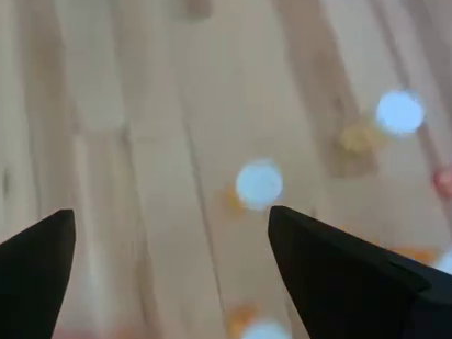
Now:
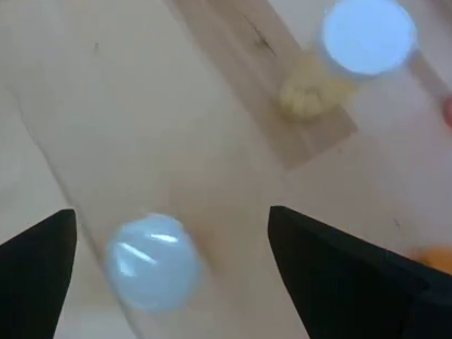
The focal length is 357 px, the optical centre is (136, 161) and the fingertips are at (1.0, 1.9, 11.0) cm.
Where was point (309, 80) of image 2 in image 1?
[360, 131]
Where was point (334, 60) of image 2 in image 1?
[378, 122]
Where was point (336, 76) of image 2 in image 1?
[376, 131]
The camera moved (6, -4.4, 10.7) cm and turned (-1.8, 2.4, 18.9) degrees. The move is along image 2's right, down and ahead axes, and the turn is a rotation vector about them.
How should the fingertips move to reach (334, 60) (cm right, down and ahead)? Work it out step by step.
Match in image 1: (378, 122)
Lens distortion: small, but the shift is too small to rely on once the turn is undone
Estimated depth ≈ 10.3 cm
Right of the camera = (x − centre x) × depth ÷ focal length = (334 − 136) × 10.3 ÷ 357 = 5.7 cm
Down from the camera = (y − centre y) × depth ÷ focal length = (60 − 161) × 10.3 ÷ 357 = -2.9 cm
From the fingertips = (right, down, depth) − fingertips = (5.7, -2.9, 10.3) − (1.0, 1.9, 11.0) = (4.7, -4.8, -0.7) cm
Would the fingertips close on that exact spot? no
